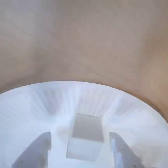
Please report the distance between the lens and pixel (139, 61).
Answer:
Somewhere near 4.0 in.
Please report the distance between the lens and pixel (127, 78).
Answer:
Somewhere near 4.2 in.
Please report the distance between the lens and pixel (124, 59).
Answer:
Somewhere near 3.9 in.
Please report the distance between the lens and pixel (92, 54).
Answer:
Somewhere near 3.8 in.
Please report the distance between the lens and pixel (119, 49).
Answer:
Somewhere near 3.8 in.
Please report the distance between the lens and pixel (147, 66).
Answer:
Somewhere near 4.1 in.
